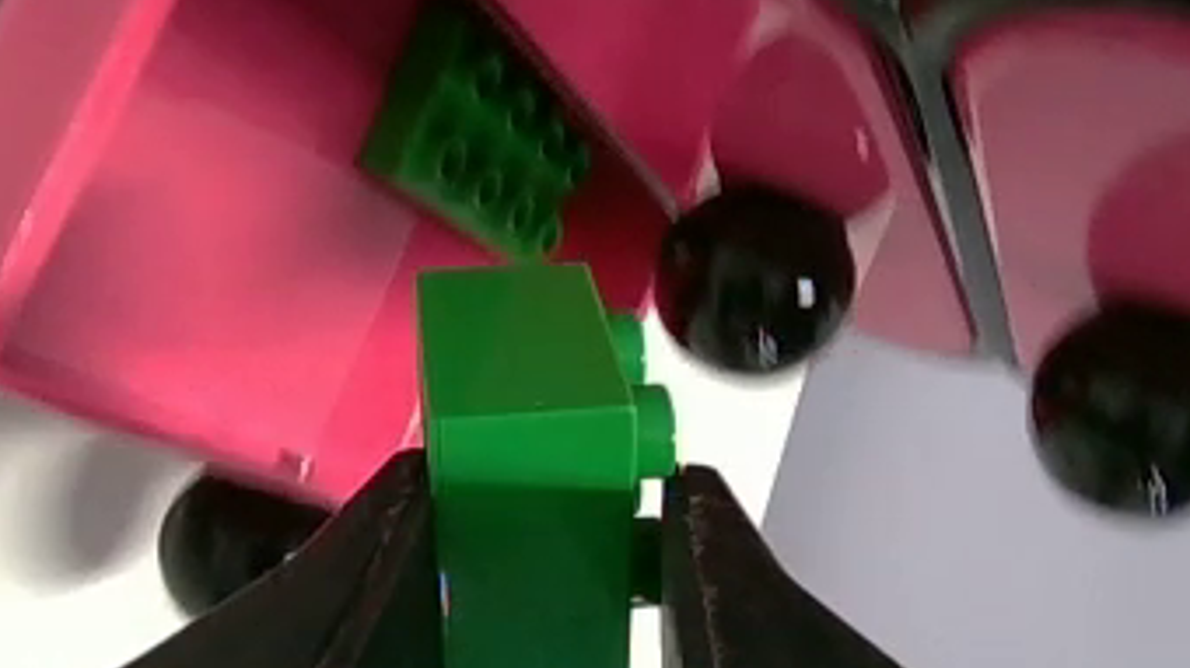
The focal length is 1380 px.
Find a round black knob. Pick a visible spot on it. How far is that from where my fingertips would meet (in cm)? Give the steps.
Where the fingertips would meet: at (557, 490), depth ≈ 14.9 cm
Round black knob: at (1142, 400), depth ≈ 17.5 cm
Forward = object depth − fingertip depth = 17.5 − 14.9 = 2.6 cm
Right of the fingertips ≈ 7.4 cm
Down from the fingertips ≈ -0.8 cm
Distance = √(forward² + right² + down²) = √(2.6² + 7.4² + (-0.8)²) = 7.9 cm
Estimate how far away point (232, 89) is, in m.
0.215
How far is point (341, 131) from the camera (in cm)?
24.1
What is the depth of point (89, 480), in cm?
23.1
